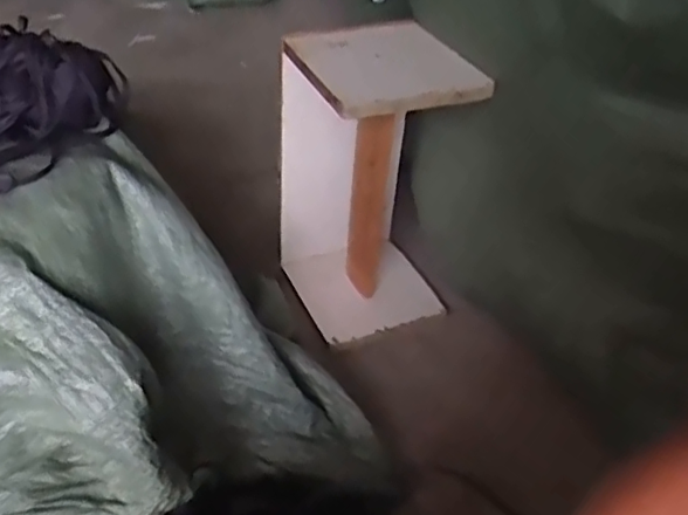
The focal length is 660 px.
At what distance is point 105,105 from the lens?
824mm

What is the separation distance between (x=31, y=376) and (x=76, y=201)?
0.189 meters

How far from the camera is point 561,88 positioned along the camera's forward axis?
0.731m

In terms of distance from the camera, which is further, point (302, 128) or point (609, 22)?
point (302, 128)

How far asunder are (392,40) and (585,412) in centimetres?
55.4

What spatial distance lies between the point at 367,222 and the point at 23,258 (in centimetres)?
51.3

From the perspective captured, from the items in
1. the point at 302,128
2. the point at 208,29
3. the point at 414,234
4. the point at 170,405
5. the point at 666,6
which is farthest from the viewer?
the point at 208,29

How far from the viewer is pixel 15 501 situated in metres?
0.590

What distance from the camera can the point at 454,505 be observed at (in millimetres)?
922

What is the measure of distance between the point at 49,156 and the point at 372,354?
1.751 feet

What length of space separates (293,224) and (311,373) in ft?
0.949

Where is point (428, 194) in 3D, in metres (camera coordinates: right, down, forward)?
(0.136, -0.100, 1.066)

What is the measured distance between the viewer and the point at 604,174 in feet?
2.490

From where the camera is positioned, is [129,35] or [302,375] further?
[129,35]

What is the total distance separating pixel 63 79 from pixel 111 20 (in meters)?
1.519

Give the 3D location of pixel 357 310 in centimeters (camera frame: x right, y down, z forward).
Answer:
(2.3, 8.9, 111.3)

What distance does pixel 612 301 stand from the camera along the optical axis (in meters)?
0.840

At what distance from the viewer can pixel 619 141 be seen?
719 mm

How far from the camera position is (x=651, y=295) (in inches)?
30.94

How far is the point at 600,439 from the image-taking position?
2.919ft

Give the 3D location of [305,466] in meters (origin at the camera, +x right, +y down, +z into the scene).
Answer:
(-0.047, 0.260, 0.826)

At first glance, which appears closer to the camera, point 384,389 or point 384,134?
point 384,134

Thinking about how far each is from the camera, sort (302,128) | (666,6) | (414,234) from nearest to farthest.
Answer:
(666,6)
(302,128)
(414,234)
